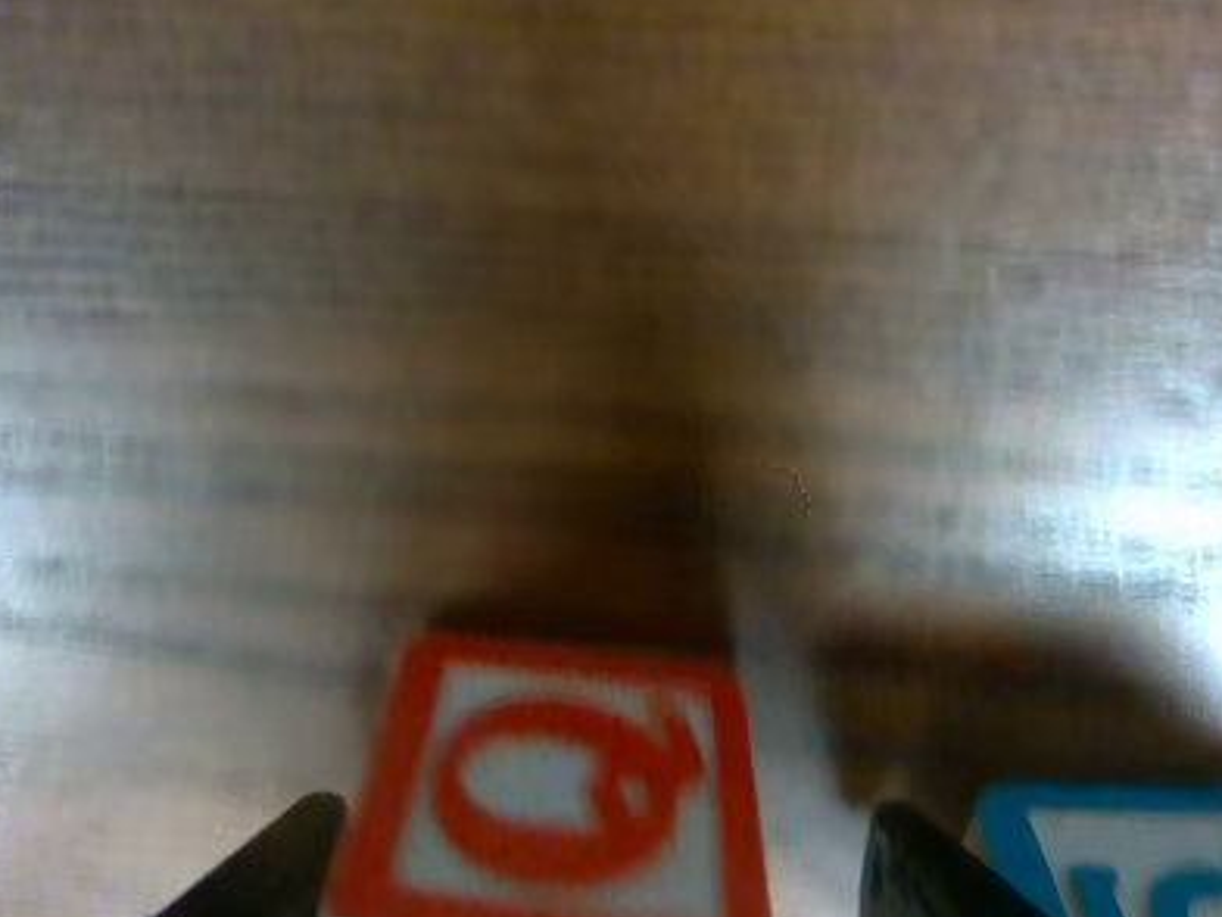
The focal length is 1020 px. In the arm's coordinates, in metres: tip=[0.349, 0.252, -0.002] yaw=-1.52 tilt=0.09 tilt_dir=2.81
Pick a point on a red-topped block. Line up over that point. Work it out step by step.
Red-topped block: at (543, 896)
Where the gripper would land: (602, 793)
Gap right in the image ≈ -0.003 m
Gap up in the image ≈ 0.017 m, ignoring height (the point only appears below the landing spot because of the viewpoint)
Image right, in the arm's axes = (cos(yaw), sin(yaw)) = (cos(-1.52), sin(-1.52)) = (0.051, -0.999)
Image up, in the arm's axes = (-sin(yaw), cos(yaw)) = (0.999, 0.051)
Move = gap right * image right + gap up * image up = -0.003 * (0.051, -0.999) + 0.017 * (0.999, 0.051) = (0.017, 0.004) m
New position = tip + move = (0.349, 0.252) + (0.017, 0.004) = (0.366, 0.256) m
Length of the move = sqrt(0.017^2 + 0.004^2) = 0.017 m
Already lined up (within 0.02 m)? 0.017 < 0.02, so yes
